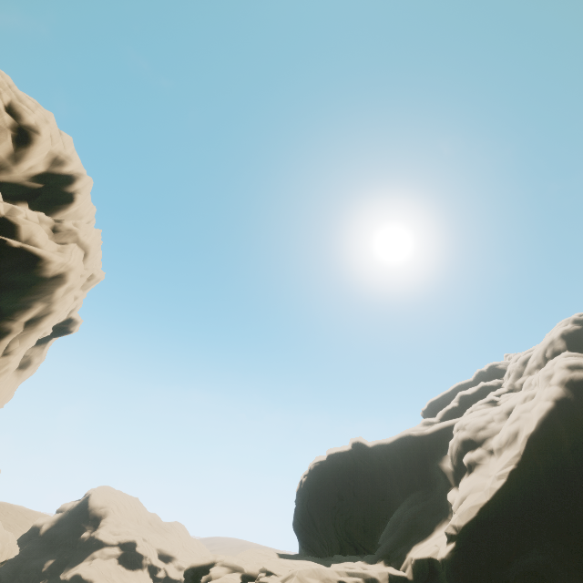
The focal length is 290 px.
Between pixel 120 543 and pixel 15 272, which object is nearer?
pixel 15 272

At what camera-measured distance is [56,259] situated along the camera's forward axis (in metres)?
22.7

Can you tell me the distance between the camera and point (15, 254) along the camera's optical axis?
20.6 m

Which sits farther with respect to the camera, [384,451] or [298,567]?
[384,451]

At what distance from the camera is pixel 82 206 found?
29.1 m

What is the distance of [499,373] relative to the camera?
43438 mm

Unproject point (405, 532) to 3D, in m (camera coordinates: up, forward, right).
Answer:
(-20.52, 24.83, 9.74)

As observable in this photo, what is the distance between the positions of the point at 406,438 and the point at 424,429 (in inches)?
92.7

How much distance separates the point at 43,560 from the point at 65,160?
84422 mm

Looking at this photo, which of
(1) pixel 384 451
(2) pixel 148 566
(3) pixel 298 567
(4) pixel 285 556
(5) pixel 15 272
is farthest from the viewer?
(2) pixel 148 566

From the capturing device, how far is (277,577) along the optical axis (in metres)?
19.6

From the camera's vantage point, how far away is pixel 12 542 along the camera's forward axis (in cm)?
3844

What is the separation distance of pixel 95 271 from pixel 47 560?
244 ft

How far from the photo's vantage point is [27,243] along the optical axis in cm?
2131

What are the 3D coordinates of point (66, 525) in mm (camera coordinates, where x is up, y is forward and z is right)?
(-56861, 70938, -54644)

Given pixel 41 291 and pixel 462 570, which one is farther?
pixel 41 291

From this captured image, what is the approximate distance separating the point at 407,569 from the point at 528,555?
8.37 metres

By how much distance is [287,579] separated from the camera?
17.7 meters

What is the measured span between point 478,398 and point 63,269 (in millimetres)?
49014

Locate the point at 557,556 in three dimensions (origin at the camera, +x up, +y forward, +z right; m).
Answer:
(-14.27, 15.72, 14.32)

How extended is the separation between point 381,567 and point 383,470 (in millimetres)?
15204

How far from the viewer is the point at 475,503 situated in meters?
19.5

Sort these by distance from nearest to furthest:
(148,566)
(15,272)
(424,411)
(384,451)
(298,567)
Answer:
(298,567)
(15,272)
(384,451)
(424,411)
(148,566)
